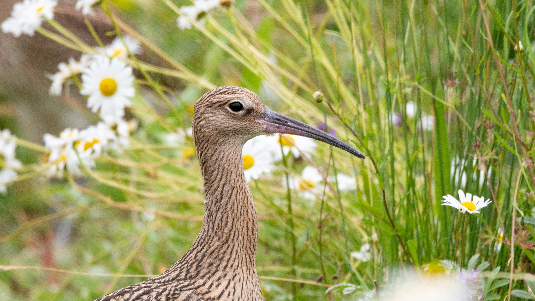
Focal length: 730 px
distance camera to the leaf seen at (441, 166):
75.9 centimeters
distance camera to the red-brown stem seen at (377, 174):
66.2 centimeters
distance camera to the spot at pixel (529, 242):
64.8 centimeters
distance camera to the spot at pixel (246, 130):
71.1 centimeters
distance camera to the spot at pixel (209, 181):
72.5 centimeters
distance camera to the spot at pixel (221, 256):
71.3 centimeters
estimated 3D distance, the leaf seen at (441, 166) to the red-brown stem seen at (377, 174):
12.7 centimeters
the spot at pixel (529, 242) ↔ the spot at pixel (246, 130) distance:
28.0 centimeters
